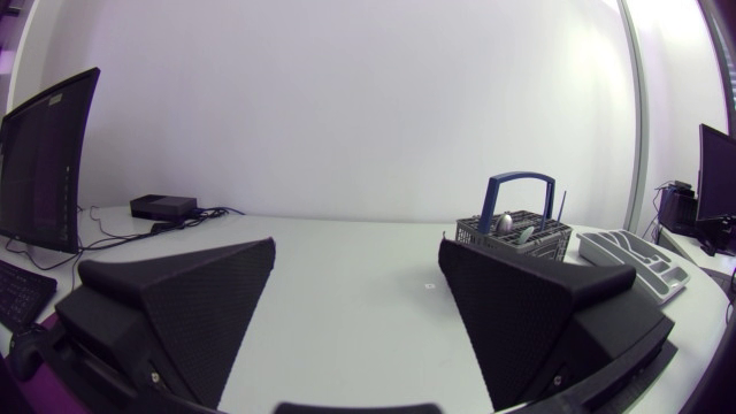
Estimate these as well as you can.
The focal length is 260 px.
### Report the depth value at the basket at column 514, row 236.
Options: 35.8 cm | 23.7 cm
35.8 cm

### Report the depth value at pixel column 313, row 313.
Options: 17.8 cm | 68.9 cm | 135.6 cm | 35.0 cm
35.0 cm

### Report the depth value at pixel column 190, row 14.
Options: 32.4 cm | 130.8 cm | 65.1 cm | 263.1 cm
65.1 cm

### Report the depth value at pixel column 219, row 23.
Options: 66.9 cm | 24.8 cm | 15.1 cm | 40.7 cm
66.9 cm

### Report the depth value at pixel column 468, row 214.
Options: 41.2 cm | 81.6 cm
81.6 cm

